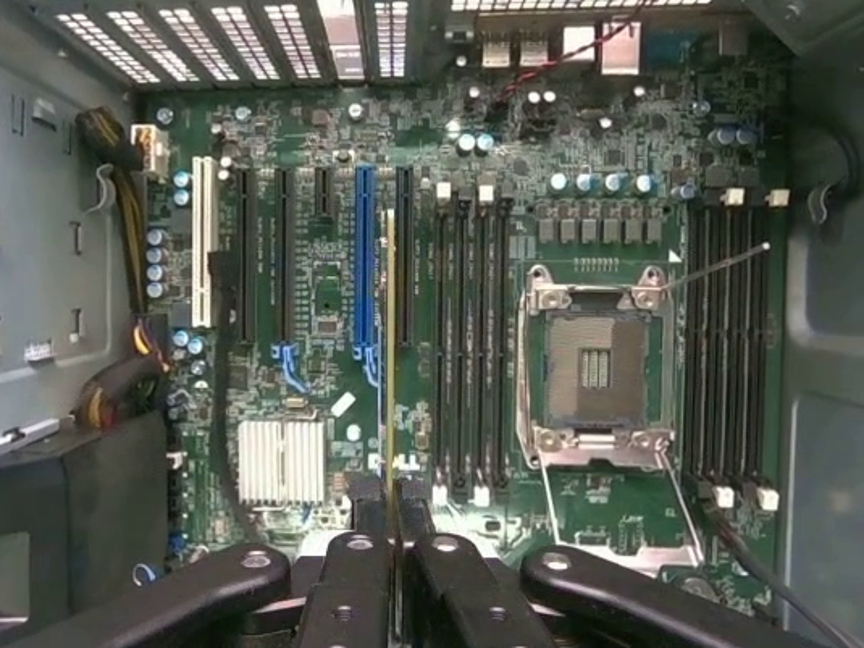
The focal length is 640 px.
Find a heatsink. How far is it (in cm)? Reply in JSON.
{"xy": [280, 451], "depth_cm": 32.8}
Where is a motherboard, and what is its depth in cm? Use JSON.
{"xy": [506, 304], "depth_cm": 32.1}
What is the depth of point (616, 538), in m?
0.321
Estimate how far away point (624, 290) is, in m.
0.314
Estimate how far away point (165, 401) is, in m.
0.329
